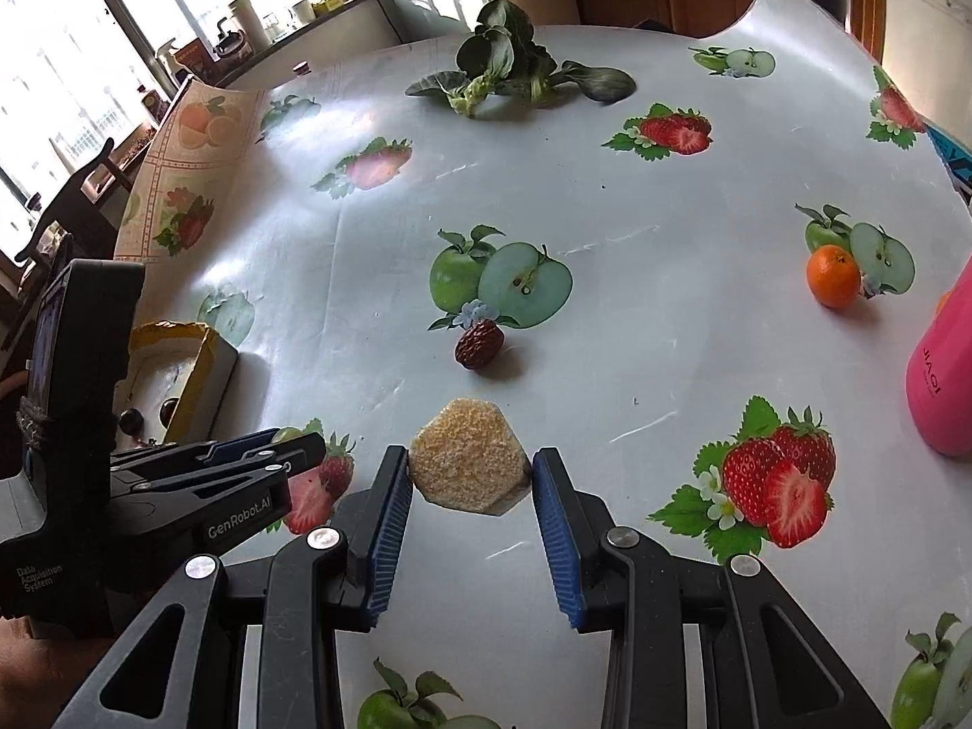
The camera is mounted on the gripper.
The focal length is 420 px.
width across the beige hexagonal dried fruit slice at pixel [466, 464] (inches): 1.3
